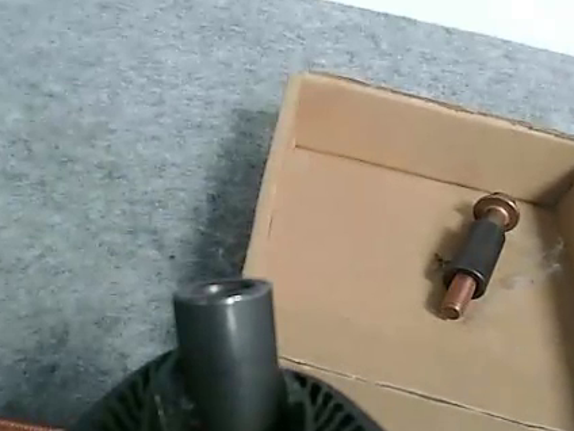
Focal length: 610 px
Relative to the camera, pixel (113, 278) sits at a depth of 22.9 cm.
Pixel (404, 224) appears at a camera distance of 28.5 cm.
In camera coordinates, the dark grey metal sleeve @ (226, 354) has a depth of 10.5 cm.
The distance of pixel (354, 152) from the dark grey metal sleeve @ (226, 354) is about 21.3 cm.
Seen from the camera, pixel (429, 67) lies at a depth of 39.6 cm.
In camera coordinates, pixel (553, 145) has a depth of 29.1 cm.
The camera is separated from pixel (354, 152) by 30.6 cm.
